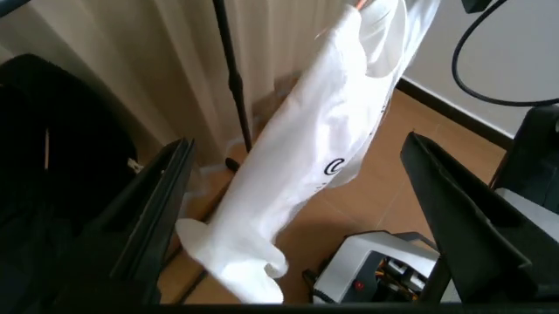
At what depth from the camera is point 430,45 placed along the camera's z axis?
4.381ft

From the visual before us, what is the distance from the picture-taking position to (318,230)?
4.355 feet

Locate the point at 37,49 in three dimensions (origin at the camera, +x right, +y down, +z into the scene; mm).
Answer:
(-395, -179, 467)

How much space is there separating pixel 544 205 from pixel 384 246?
0.651 meters

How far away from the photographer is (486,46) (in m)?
1.168

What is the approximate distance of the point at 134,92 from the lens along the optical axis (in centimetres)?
70.6

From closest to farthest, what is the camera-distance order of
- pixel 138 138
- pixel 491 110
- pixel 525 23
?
pixel 138 138, pixel 525 23, pixel 491 110

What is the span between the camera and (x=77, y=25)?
1.636ft

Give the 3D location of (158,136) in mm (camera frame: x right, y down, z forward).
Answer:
(-353, -63, 853)

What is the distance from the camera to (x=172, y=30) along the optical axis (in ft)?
2.222

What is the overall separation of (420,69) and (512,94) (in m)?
0.409

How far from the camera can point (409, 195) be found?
1397mm

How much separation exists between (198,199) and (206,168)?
0.157 m

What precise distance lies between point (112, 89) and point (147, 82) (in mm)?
124

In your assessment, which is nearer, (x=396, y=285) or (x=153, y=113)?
(x=153, y=113)

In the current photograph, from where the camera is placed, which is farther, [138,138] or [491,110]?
[491,110]

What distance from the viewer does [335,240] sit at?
4.289 feet

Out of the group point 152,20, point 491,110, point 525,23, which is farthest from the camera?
point 491,110

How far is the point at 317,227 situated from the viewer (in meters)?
1.333

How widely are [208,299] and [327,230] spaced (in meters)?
0.599

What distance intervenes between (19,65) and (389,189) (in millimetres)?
1406

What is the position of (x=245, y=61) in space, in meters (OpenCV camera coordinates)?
(-0.107, -0.341, 1.005)
